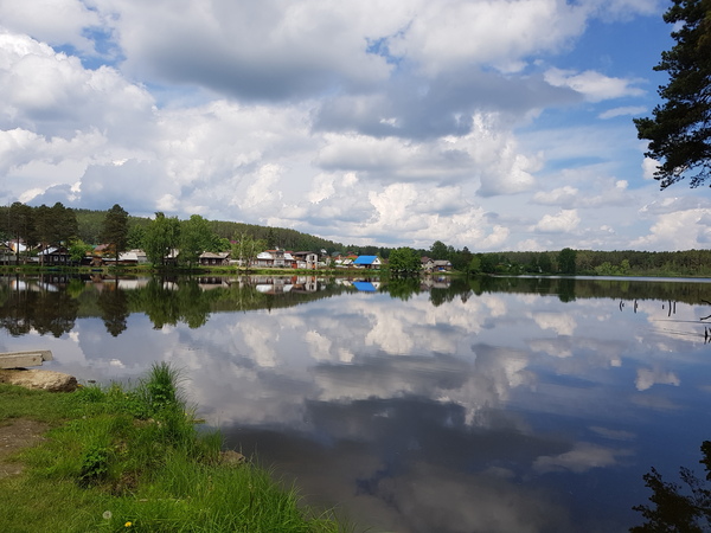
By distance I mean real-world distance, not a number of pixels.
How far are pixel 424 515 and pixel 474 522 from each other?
39.1 inches

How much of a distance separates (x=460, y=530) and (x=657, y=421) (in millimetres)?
10642

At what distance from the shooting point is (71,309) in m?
35.9

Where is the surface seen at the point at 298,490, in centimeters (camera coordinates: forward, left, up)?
(902, 120, -468)

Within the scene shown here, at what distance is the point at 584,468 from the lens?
11.3 m

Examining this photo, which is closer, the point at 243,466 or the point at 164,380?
the point at 243,466

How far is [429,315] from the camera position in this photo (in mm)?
40938

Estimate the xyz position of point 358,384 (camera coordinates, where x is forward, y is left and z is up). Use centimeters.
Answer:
(1795, -12, -489)

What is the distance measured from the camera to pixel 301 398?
15.8 metres

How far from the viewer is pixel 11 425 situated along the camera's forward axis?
9.37 m

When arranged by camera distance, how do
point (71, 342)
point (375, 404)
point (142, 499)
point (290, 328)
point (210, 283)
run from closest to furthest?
1. point (142, 499)
2. point (375, 404)
3. point (71, 342)
4. point (290, 328)
5. point (210, 283)

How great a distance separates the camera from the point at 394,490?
9.68 meters

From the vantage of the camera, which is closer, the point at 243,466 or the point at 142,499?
the point at 142,499

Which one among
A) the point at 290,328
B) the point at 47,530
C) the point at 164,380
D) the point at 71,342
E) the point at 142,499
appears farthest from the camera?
the point at 290,328

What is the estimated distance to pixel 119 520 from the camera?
5816 mm

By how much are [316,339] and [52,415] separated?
1784cm

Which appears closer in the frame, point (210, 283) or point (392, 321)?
point (392, 321)

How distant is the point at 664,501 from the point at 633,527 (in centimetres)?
164

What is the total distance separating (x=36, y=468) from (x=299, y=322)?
26.8 metres

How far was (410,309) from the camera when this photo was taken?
4522 centimetres

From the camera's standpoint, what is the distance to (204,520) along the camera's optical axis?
245 inches

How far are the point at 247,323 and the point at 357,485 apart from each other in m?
24.0

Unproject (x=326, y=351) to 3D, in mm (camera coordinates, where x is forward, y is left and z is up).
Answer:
(24062, 1612, -4706)
